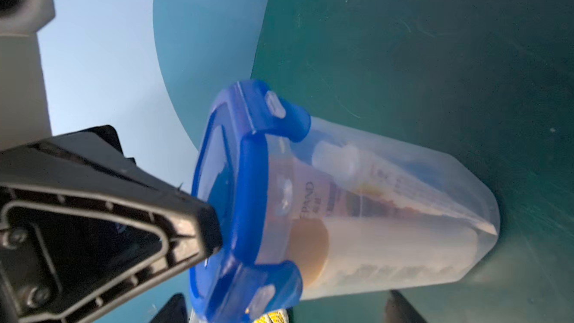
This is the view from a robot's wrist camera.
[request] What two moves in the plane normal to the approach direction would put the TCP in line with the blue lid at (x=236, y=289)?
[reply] 15mm left, then 5mm up.
